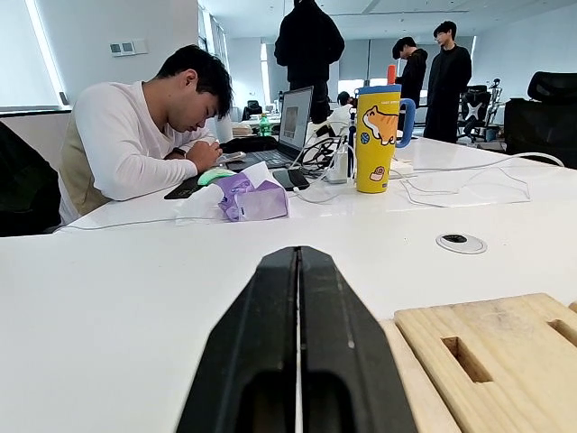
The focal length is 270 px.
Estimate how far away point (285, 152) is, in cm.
112.4
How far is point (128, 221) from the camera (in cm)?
54.0
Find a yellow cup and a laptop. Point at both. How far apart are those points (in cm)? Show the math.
Yellow cup: pixel (380, 104), depth ≈ 53.6 cm
Laptop: pixel (295, 115), depth ≈ 101.7 cm
Gap in the image plane ≈ 25.3 cm
Depth gap = 101.7 - 53.6 = 48.1 cm
Total distance = sqrt(gap in the image plane^2 + depth gap^2) = sqrt(25.3^2 + 48.1^2) = 54.3 cm
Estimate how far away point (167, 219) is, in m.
0.534
